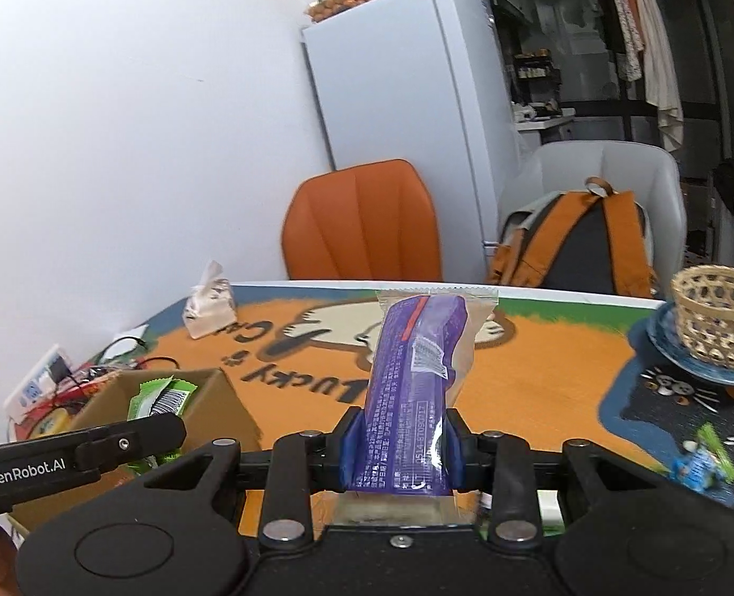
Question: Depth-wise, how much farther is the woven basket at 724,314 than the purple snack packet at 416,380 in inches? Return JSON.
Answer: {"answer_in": 3.5}

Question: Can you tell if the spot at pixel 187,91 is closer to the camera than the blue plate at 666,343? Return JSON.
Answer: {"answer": false}

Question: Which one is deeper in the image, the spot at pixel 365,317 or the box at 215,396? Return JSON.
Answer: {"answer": "spot at pixel 365,317"}

